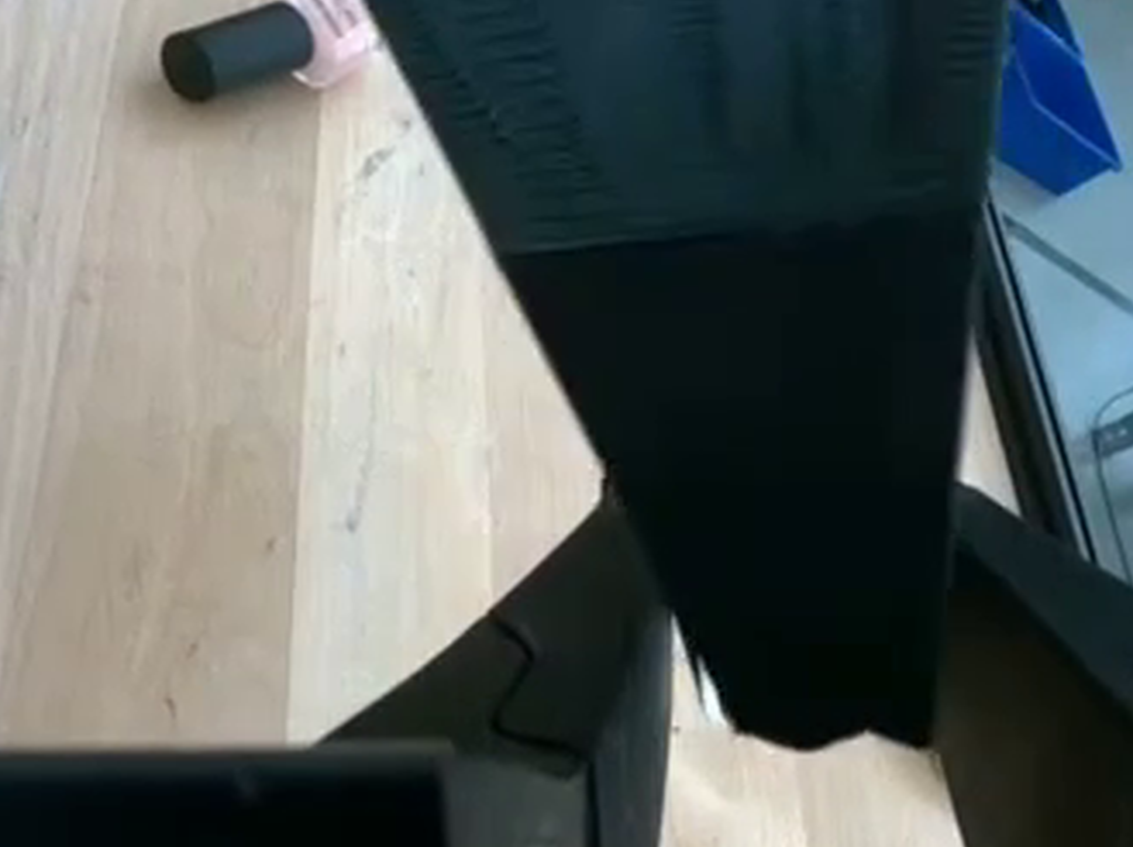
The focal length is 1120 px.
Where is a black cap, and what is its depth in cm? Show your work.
Pixel: (239, 49)
Edges: (168, 74), (308, 27)
Apparent size = √((308 - 168)² + (74 - 27)²) = 148 px
Physical size ≈ 3.3 cm
Distance = focal length × physical size / apparent size = 1120 × 3.3 / 148 = 25.0 cm
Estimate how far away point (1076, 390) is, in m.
2.74
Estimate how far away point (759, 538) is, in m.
0.07
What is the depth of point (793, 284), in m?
0.06
